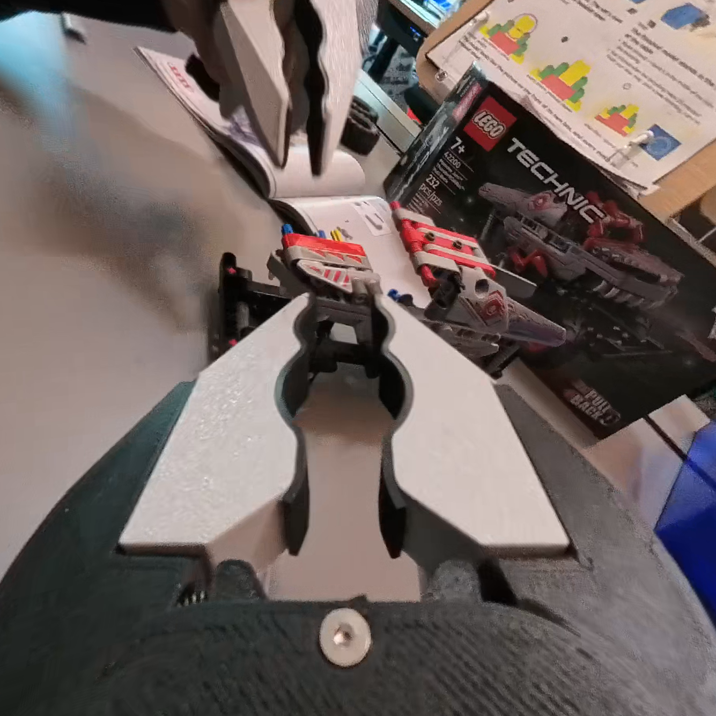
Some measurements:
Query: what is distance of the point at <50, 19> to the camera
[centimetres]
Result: 30.9 centimetres
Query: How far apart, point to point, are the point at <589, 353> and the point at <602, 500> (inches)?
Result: 12.0 inches
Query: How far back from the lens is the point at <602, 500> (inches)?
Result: 2.8 inches
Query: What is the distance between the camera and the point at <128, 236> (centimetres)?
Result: 22.0 centimetres
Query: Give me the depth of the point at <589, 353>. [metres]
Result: 0.343 metres
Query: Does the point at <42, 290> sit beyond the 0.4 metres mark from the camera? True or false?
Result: false
